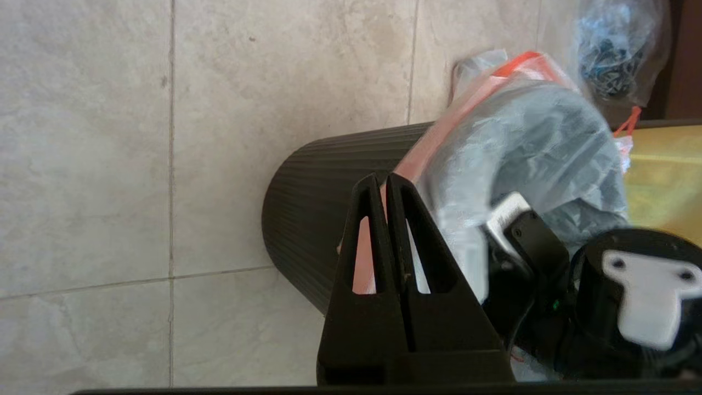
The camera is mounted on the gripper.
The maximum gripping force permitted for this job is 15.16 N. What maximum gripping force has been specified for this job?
15.16 N
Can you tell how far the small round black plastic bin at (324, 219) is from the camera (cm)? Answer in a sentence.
It's roughly 28.6 centimetres from the lens.
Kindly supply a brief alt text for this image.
Black gripper beside a lined waste bin
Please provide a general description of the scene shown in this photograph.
A dark, ribbed bin lined with a translucent plastic bag with a reddish band stands on a floor of pale beige tiles. The black jaws of a gripper extend into the view in front of it, with other black and white equipment to the right. Further plastic bags and a yellow surface are visible near the right edge.
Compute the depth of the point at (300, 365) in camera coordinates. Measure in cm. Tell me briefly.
Maybe 47.3 centimetres.
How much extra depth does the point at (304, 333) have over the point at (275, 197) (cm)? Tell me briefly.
Looks like 8.8 centimetres.
